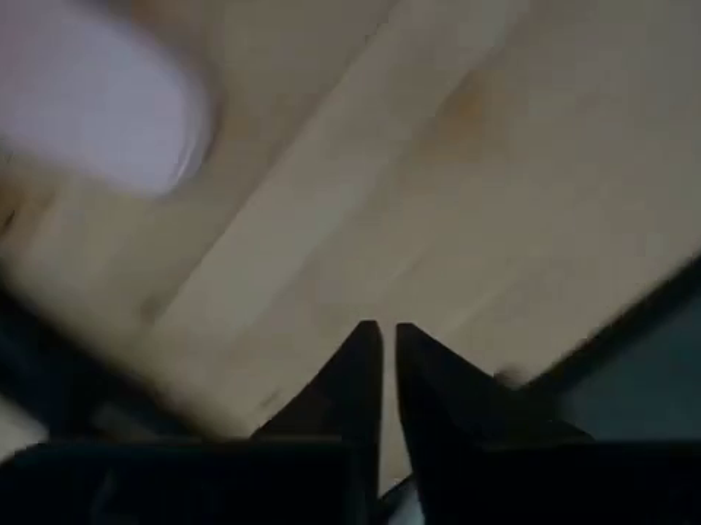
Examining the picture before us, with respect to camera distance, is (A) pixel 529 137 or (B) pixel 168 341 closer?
(A) pixel 529 137

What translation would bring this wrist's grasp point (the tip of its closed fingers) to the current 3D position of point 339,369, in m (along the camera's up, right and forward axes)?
(0.002, -0.011, -0.030)

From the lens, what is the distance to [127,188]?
0.275 m

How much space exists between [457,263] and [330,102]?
114 millimetres

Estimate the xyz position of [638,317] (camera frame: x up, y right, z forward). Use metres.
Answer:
(-0.032, 0.168, 0.274)

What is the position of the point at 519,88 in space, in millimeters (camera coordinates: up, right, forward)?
(88, 85, 240)

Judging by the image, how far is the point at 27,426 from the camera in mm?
333

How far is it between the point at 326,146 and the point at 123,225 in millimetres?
133

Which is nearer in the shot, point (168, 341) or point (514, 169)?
point (514, 169)

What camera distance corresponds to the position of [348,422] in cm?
6.2

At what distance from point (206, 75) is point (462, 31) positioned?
0.134 m

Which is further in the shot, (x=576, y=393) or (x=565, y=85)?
(x=576, y=393)

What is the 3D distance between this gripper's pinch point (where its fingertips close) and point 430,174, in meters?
0.168

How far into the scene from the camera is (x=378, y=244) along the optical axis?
0.902 ft

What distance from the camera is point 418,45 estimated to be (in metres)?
0.238

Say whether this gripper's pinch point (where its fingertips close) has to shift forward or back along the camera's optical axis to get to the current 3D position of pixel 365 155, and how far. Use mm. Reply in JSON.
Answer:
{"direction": "forward", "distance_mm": 149}

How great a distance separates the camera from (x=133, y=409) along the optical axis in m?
0.316

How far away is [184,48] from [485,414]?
250 mm

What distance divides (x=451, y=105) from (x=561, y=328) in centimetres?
14.6

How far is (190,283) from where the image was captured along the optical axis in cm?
29.4

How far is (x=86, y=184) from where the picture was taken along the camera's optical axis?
0.276 metres

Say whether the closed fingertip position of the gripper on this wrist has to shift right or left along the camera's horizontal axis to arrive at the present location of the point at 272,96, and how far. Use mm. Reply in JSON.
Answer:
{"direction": "left", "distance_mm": 51}

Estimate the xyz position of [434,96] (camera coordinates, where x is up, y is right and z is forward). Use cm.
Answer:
(8.6, 4.3, 24.6)

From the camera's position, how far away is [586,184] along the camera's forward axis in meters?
0.253

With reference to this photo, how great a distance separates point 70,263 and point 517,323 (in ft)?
0.919
